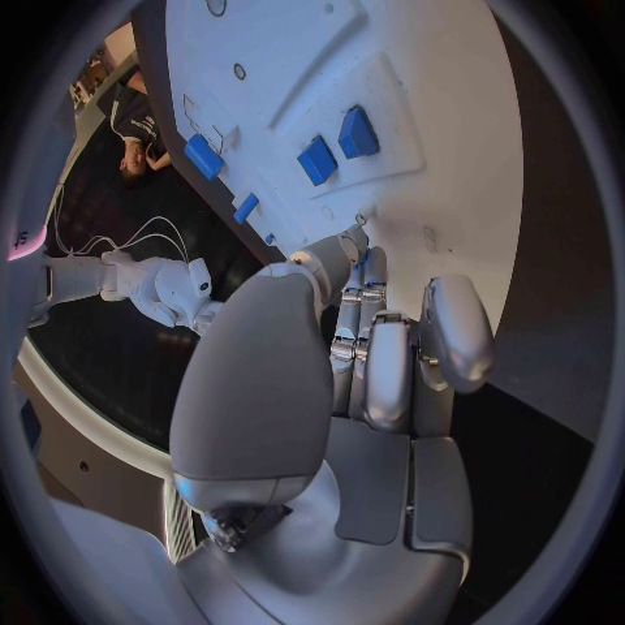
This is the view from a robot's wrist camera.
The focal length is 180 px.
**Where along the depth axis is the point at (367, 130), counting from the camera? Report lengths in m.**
0.073

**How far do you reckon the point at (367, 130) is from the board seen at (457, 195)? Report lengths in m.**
0.057

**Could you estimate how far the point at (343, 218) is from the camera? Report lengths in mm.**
158

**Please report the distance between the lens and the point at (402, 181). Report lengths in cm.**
9.2

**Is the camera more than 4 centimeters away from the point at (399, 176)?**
Yep

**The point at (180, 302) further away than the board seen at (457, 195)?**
Yep

